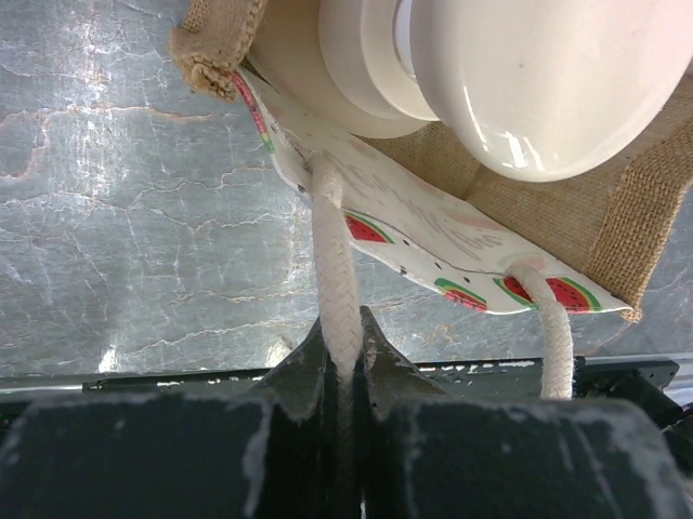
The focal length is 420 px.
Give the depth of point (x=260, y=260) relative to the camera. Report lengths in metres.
0.288
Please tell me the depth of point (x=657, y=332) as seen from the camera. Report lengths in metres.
0.501
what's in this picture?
A robot or hand-held gripper is at a burlap bag with rope handles and a watermelon-print panel, with glossy cream-white items inside, on a gray veined surface.
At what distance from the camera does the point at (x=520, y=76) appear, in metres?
0.062
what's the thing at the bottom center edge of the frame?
It's the dark gripper, with its fingers pointing up into the view.
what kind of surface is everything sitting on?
gray, marble-look surface with pale veins
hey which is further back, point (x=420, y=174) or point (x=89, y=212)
point (x=420, y=174)
